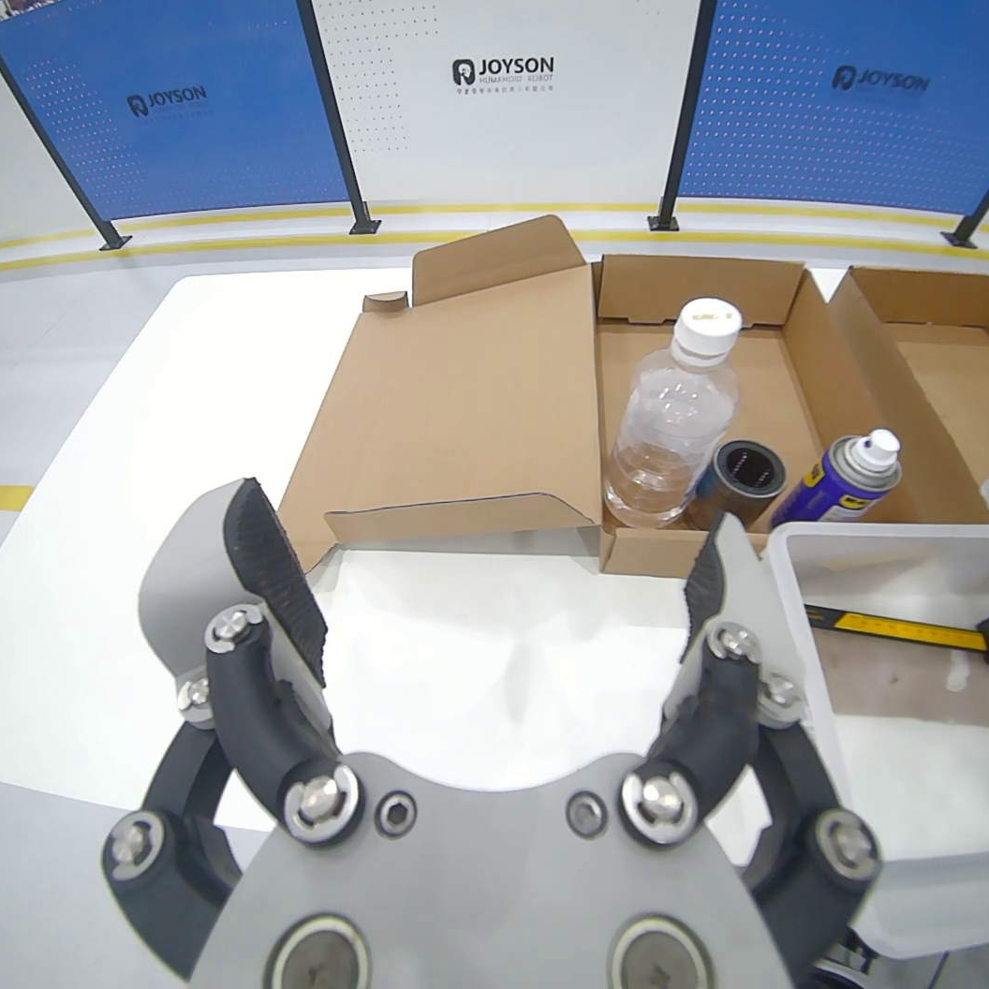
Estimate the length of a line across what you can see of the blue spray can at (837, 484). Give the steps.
Real size ≈ 4.6 cm
Endpoints: (816, 463), (866, 513)
Size in pixels = sqrt((866 - 816)^2 + (513 - 463)^2) = 71 px
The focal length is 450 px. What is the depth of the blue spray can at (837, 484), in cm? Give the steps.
Distance = focal length * real size / size in pixels = 450 * 4.6 / 71 = 29.2 cm
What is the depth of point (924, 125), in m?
1.67
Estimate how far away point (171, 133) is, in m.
1.92
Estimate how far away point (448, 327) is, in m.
0.47
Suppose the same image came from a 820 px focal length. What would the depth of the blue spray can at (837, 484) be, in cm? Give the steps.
Distance = focal length * real size / size in pixels = 820 * 4.6 / 71 = 53.1 cm
